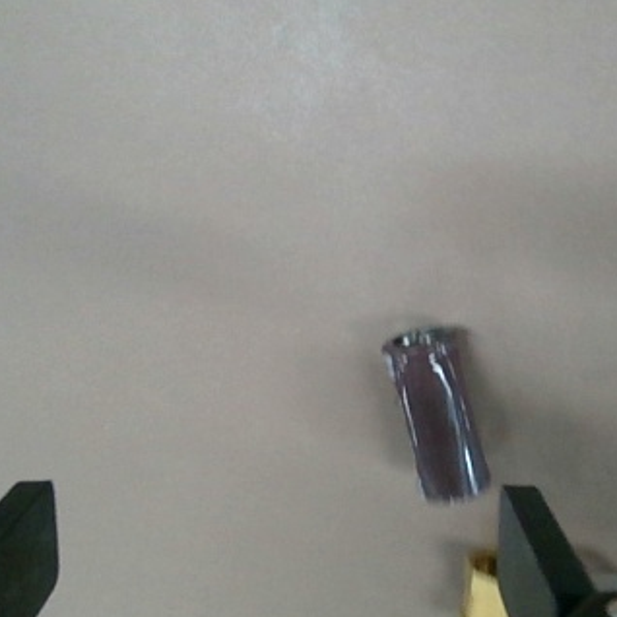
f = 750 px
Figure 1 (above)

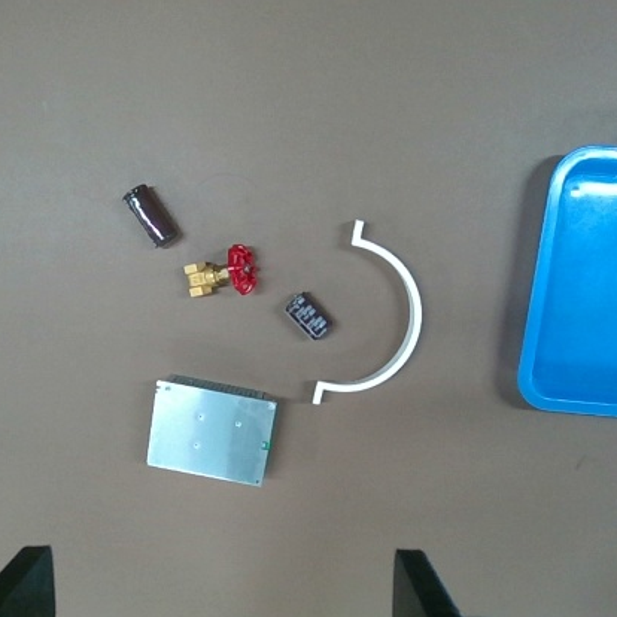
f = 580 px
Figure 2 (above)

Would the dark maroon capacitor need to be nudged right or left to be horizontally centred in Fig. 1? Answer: Left.
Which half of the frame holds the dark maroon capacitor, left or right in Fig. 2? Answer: Left.
